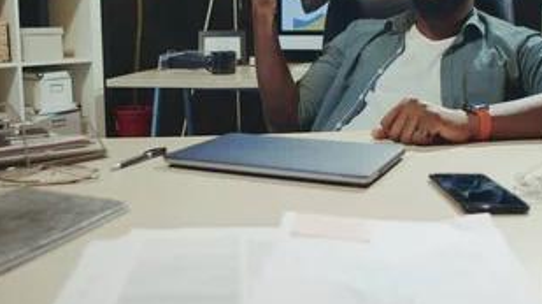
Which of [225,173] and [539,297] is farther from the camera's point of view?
[225,173]

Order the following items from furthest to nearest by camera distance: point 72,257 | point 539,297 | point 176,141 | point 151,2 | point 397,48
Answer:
point 151,2 > point 397,48 > point 176,141 > point 72,257 > point 539,297

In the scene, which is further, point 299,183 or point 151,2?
point 151,2

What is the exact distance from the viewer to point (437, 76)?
1.69 m

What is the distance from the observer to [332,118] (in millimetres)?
1738

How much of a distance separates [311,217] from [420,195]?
7.6 inches

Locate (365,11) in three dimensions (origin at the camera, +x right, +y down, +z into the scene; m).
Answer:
(0.30, -0.45, 2.03)

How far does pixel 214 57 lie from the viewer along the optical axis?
9.47 feet

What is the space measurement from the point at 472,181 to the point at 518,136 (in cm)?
39

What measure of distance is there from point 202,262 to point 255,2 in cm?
139

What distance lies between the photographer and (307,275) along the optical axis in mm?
566

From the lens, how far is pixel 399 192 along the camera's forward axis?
0.86 metres

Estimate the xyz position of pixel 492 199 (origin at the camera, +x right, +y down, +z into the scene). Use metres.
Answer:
(0.27, 0.06, 0.80)

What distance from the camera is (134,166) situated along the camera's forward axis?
1038 mm

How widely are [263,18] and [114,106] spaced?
89.9 inches

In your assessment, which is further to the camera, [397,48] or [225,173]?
[397,48]

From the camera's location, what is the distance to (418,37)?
1.76 meters

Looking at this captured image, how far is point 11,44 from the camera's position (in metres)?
2.84

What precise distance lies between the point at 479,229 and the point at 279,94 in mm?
1169

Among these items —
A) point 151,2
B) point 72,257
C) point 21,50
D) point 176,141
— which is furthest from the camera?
point 151,2

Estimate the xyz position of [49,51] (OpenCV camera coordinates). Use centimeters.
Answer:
(-105, -48, 300)

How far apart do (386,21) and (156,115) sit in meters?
1.43

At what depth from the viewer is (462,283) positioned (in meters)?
0.55
